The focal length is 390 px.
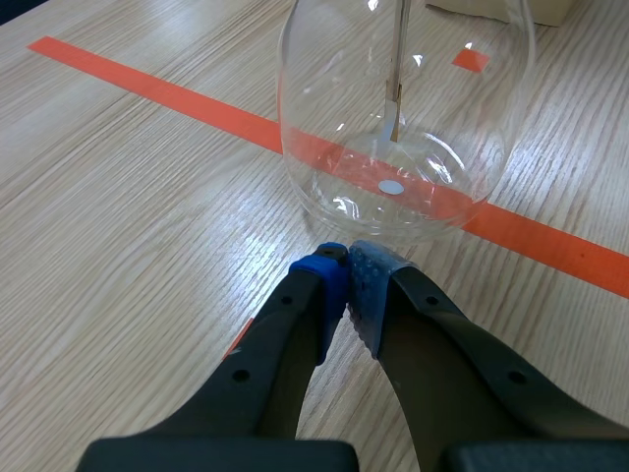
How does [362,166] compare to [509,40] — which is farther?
[509,40]

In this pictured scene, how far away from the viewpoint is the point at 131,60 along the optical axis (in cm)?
28.5

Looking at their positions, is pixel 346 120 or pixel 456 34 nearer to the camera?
pixel 346 120

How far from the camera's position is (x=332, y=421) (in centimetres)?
13.3

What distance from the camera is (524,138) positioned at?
7.81 inches

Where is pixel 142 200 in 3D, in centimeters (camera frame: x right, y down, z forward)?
(-9.2, -2.3, 20.3)

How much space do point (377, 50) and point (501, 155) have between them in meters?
0.118

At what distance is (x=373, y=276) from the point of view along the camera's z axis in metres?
0.130

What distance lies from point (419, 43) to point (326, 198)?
0.475 ft

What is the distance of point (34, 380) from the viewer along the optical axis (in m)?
0.154

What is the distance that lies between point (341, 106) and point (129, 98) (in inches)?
5.70

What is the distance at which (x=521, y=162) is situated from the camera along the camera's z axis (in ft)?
0.620

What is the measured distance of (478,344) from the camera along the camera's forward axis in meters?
0.090

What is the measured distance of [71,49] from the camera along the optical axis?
305mm

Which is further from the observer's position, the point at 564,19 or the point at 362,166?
the point at 564,19

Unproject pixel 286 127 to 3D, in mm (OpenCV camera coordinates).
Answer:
(-18, -67, 221)

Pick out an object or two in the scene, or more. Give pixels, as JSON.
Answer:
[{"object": "glass", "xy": [413, 118]}]

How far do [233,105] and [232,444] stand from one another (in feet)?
0.729
